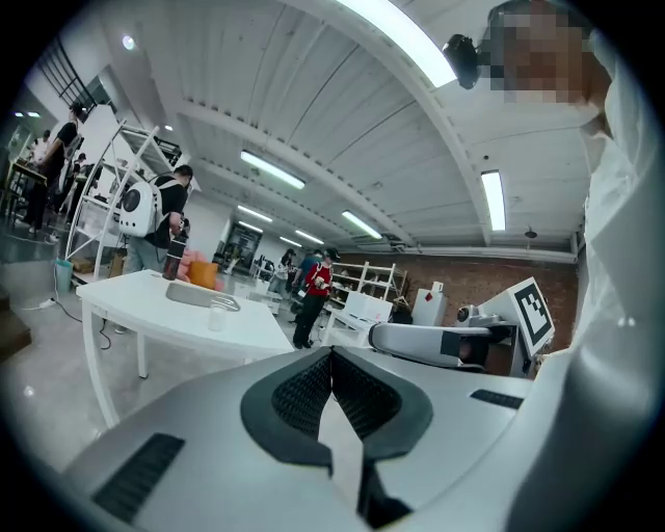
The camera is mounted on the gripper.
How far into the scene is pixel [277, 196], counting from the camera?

403 centimetres

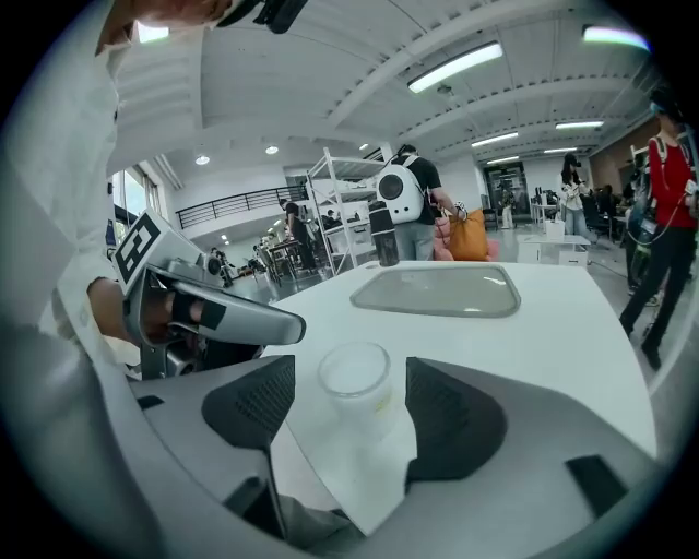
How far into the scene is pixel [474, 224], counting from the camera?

129 centimetres

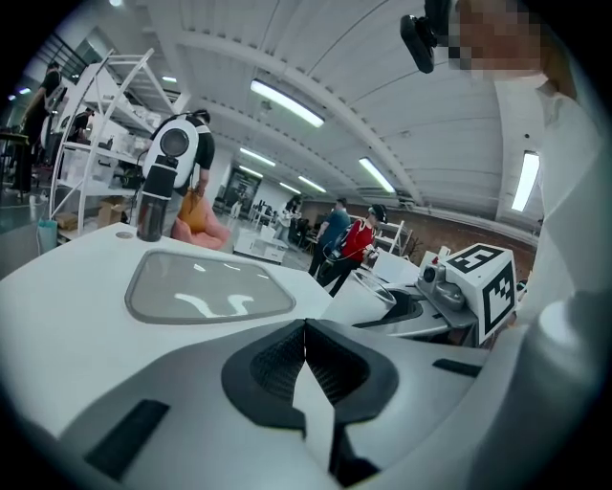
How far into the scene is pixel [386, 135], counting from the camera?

191 centimetres

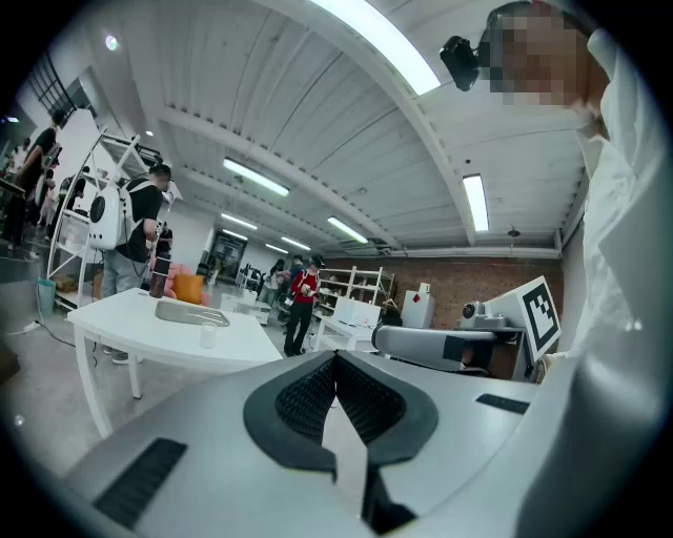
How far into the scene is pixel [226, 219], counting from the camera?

475 centimetres

